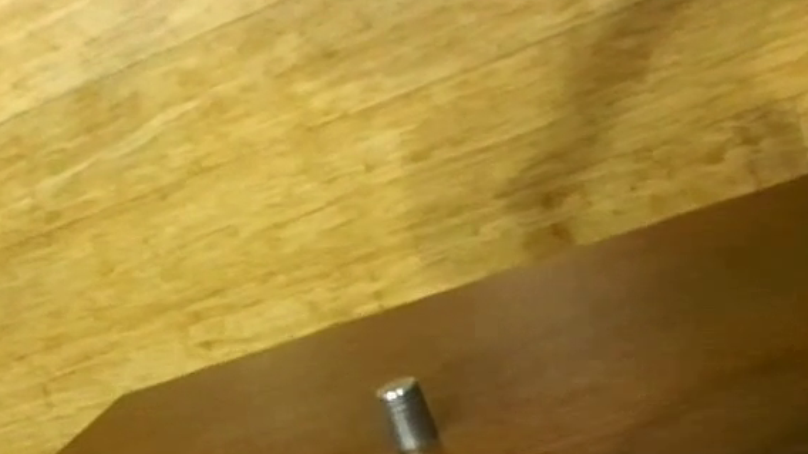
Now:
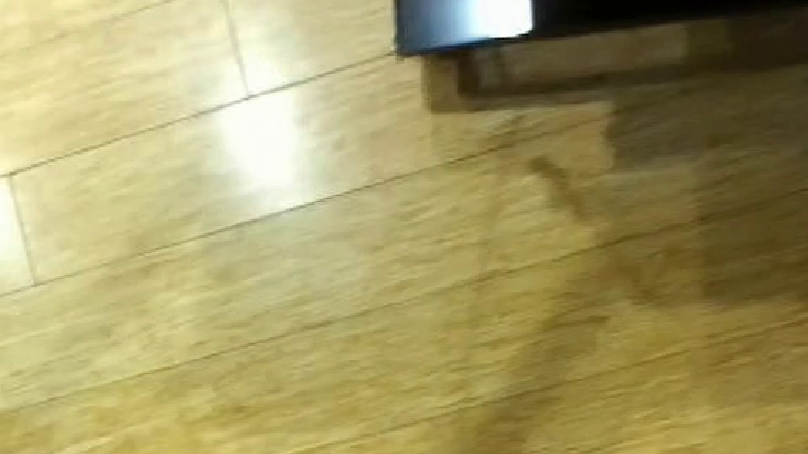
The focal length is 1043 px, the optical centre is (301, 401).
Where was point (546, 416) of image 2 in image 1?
[674, 24]
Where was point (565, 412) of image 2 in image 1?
[696, 16]
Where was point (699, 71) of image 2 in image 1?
out of view
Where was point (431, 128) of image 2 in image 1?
out of view
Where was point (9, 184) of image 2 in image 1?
out of view
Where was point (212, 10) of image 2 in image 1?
out of view
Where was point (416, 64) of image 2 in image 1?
out of view
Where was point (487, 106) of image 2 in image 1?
out of view
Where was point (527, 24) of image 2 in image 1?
out of view
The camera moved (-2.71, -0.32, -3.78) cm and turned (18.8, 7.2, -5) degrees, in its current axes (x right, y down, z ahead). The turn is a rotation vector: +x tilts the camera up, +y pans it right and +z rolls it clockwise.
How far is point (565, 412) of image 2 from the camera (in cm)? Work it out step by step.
In image 1: (696, 16)
Lens distortion: small
Without the rotation = (696, 16) rotated by (-18.8, -7.2, 5) degrees = (549, 408)
Shift in x = 549 - 565 = -16 px
Pixels from centre = 549 - 301 = 248 px
Depth = (focal length * move right - pixels from centre * move ahead) / shift = (1043 * (-2.71) - 248 * (-3.78)) / (-16) = (-2826.53 - (-937.44)) / (-16) = -1889.09 / (-16) = 118.1 cm
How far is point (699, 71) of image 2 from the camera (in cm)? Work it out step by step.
In image 1: out of view, so can't triangulate
Depth: about 114.4 cm
